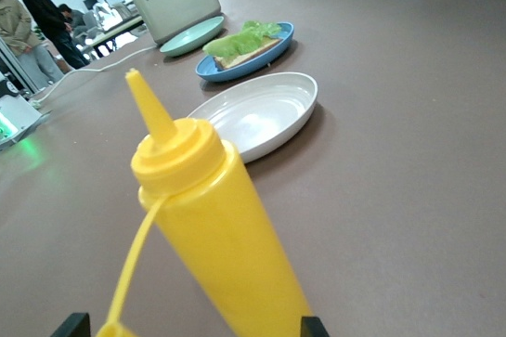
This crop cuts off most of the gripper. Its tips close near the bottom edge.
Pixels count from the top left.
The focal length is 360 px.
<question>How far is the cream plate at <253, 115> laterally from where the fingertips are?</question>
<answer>Centering the tool tip on the cream plate at <253, 115> calls for a sideways translation of 5.4 cm right.</answer>
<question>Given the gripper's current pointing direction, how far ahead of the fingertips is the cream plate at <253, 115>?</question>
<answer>Along the tool axis, the cream plate at <253, 115> sits beyond the tool tip by 32.7 cm.</answer>
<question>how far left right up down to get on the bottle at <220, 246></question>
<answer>The planar move that aligns the end effector with the bottle at <220, 246> is 1.0 cm right and 3.9 cm up.</answer>
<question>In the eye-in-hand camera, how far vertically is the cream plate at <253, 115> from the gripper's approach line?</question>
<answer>The end-effector-frame vertical offset from the gripper line to the cream plate at <253, 115> comes out to 12.5 cm up.</answer>
